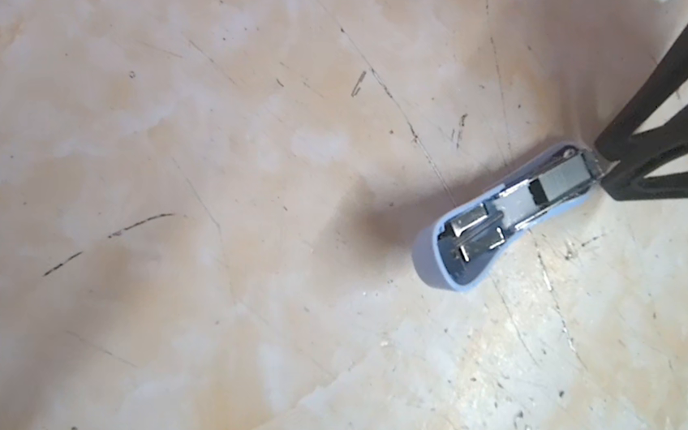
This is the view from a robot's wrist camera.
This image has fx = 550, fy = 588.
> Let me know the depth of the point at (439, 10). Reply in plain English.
Measured from the camera, the point at (439, 10) is 0.250m away.
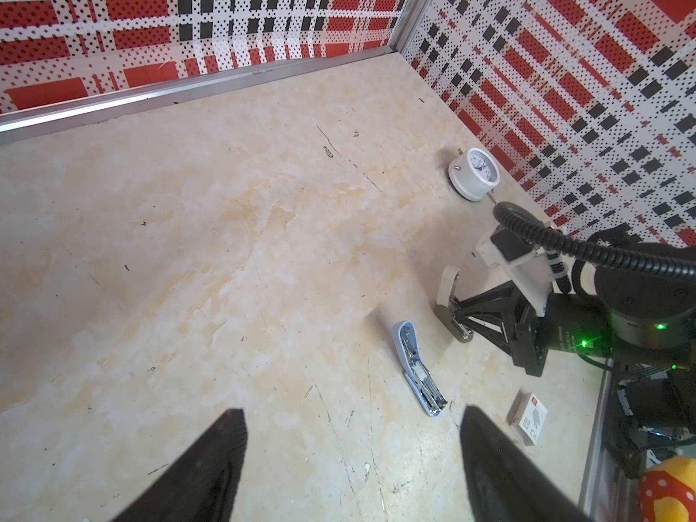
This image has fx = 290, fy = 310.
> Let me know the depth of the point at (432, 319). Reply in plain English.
Measured from the camera, the point at (432, 319) is 0.404m away.
